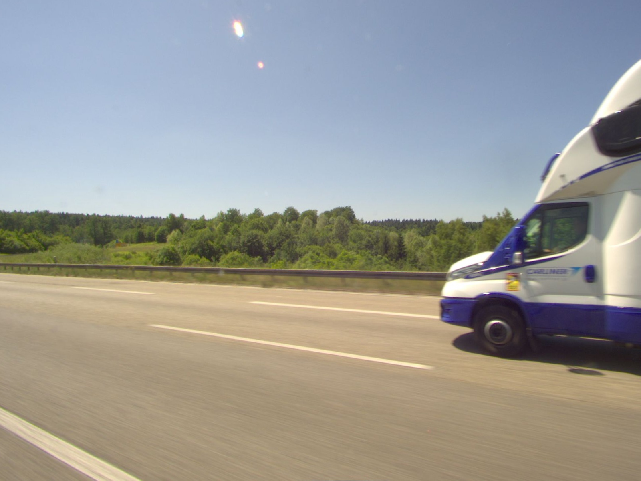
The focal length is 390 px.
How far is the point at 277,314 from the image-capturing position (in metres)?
9.68

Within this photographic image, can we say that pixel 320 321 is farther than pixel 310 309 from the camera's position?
No

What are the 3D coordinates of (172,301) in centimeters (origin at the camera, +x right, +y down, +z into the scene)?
(-459, 184, 1248)

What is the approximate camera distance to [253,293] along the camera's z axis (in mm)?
15093

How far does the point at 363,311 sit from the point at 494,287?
4684mm

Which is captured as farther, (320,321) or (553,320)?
(320,321)

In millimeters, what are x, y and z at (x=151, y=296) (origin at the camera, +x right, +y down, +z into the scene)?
(-5952, 1899, 14266)

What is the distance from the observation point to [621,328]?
15.2 ft

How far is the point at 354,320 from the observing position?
340 inches

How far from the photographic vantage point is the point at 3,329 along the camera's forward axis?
8123 mm

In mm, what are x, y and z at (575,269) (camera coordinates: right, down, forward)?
(3327, 368, 4945)

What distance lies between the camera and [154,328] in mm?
8074

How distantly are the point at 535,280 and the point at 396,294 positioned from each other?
30.8 ft

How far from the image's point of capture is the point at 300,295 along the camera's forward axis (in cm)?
1411

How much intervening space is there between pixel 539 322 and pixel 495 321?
646 millimetres

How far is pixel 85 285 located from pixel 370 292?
13424 mm

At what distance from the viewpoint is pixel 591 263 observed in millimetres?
4833

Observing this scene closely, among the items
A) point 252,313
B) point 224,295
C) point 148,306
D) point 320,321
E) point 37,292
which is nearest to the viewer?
point 320,321

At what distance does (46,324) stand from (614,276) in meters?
10.3

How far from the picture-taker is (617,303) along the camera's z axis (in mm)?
4668

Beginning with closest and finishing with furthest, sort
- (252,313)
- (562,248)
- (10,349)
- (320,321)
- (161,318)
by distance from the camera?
(562,248)
(10,349)
(320,321)
(161,318)
(252,313)

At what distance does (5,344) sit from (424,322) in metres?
7.60

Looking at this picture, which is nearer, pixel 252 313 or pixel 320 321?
pixel 320 321
